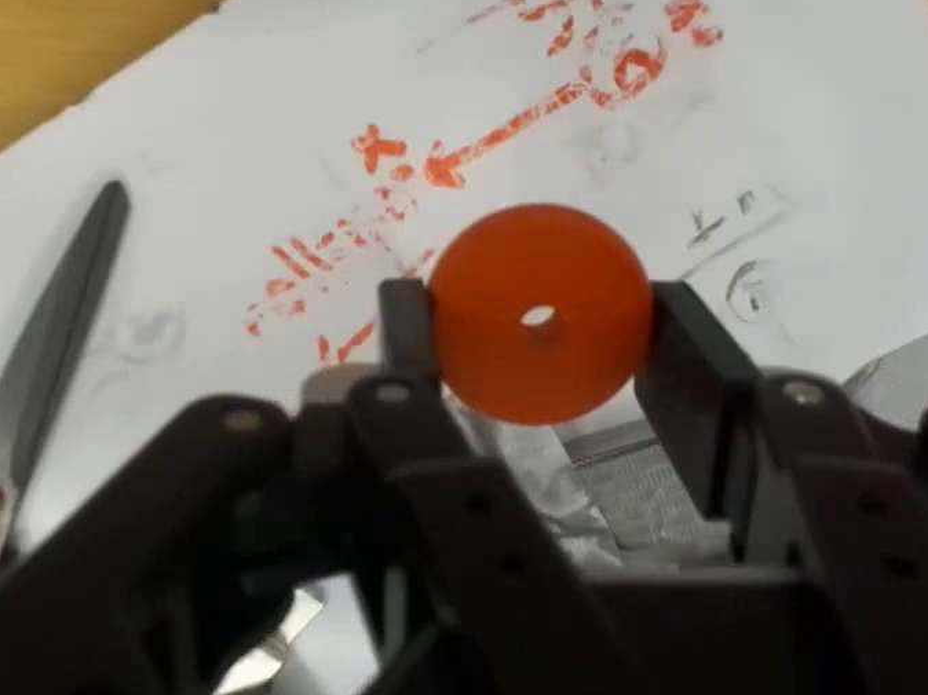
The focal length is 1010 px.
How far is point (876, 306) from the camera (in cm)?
22.7
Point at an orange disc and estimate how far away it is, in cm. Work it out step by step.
Position in the image: (537, 280)
Endpoints: (529, 205), (556, 423)
Size in pixels = √((556 - 529)² + (423 - 205)²) = 220 px
True size ≈ 3.6 cm
Distance from the camera = focal length × true size / size in pixels = 1010 × 3.6 / 220 = 16.5 cm
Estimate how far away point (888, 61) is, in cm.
21.3
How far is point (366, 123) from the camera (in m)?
0.215
